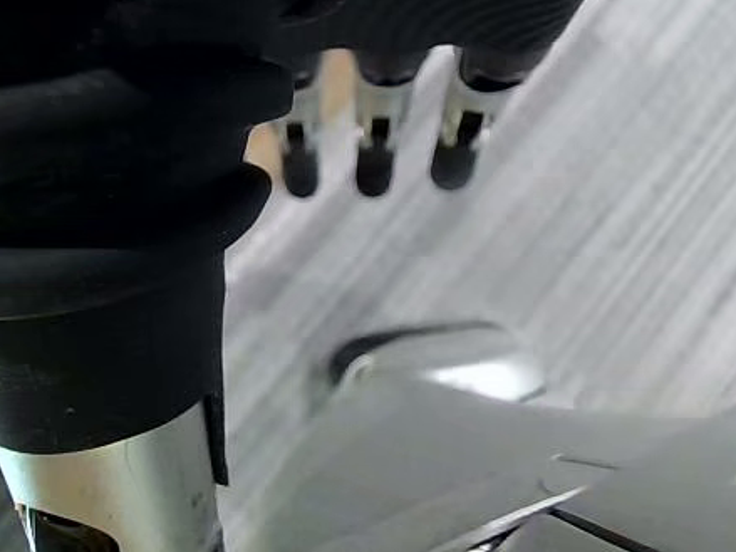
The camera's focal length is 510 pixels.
depth reading for the surface at (88, 490) ... 6.9 cm
measured distance the surface at (599, 468) to the surface at (592, 257) ... 49.1 cm
camera distance difference the surface at (599, 468) vs the surface at (99, 358) ... 3.8 cm
distance between the surface at (99, 358) and the surface at (329, 515) ... 9.6 cm
range to the surface at (282, 34) ... 8.7 cm
sensor-to-surface at (329, 515) distance ... 13.8 cm
